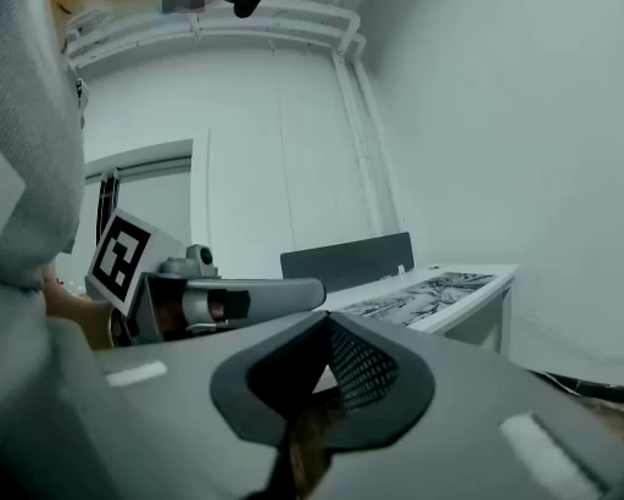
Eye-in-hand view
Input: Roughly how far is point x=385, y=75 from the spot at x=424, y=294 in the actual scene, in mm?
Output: Approximately 1849 millimetres
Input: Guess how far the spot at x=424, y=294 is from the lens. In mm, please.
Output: Approximately 650 millimetres
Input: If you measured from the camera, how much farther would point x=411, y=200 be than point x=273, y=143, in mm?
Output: Approximately 166 millimetres
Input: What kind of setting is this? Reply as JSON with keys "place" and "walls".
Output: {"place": "indoor room", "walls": "white"}
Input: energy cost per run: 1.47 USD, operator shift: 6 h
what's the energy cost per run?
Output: 1.47 USD
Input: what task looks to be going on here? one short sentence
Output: Someone seems to be holding or handling gripper devices near a desk, but the exact task isn't clear.
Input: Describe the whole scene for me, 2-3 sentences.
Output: A wide-angle view from a gripper shows its grey body and dark jaws in the foreground, with another grey device carrying a black-and-white square marker on the left. Behind them is a white table with a black-and-white patterned sheet on top and a dark divider panel at its back. The room has plain white walls with pipes running along them, and part of a person in grey clothing is at the left edge.
